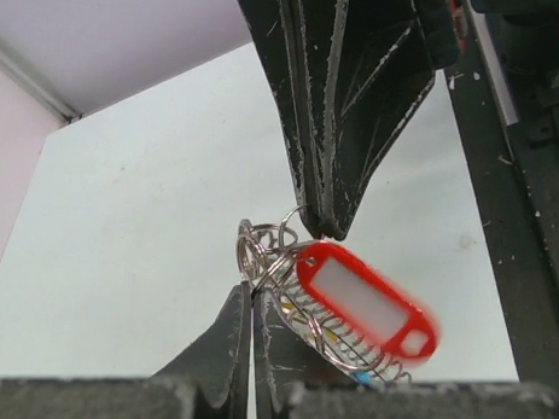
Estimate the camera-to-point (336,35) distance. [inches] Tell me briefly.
The depth is 5.7 in.

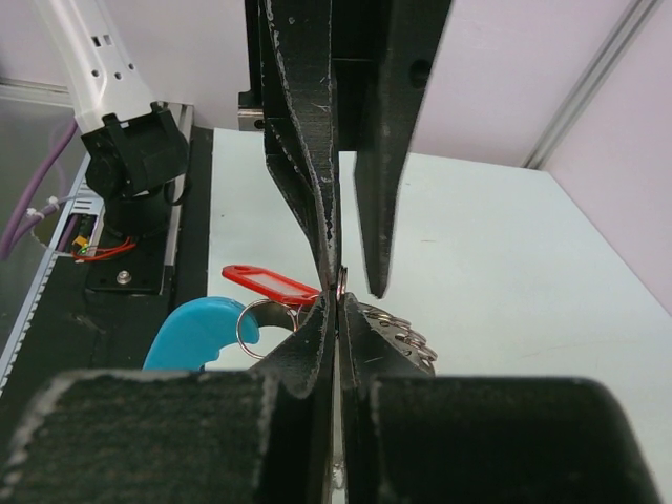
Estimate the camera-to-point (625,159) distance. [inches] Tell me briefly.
The depth is 28.6 in.

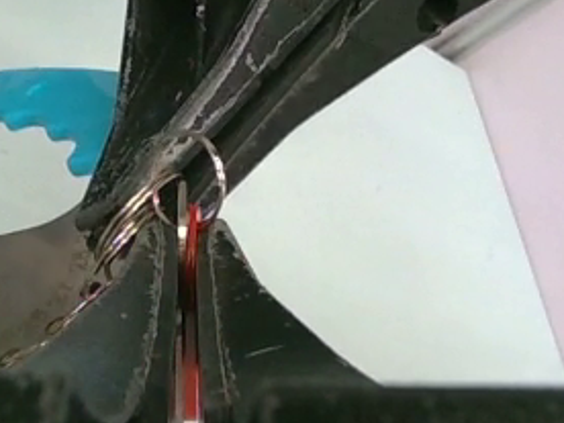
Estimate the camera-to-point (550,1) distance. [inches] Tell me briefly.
The depth is 37.2 in.

